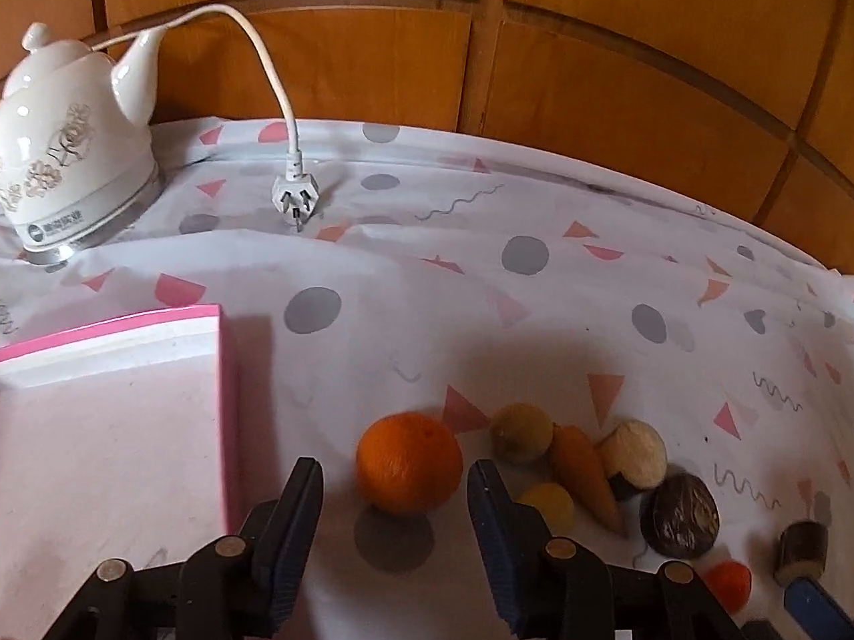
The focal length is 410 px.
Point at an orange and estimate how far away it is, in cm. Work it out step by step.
Pixel: (409, 459)
Opposite edges: (356, 463), (462, 463)
Span in the image = 462 − 356 = 106 px
Actual span ≈ 3.7 cm
Depth = focal length × actual span ÷ span in the image = 410 × 3.7 ÷ 106 = 14.3 cm
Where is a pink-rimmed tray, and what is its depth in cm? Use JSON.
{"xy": [79, 447], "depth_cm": 14.9}
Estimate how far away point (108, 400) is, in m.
0.166
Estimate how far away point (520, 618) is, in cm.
6.4
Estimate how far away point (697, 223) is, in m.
0.319
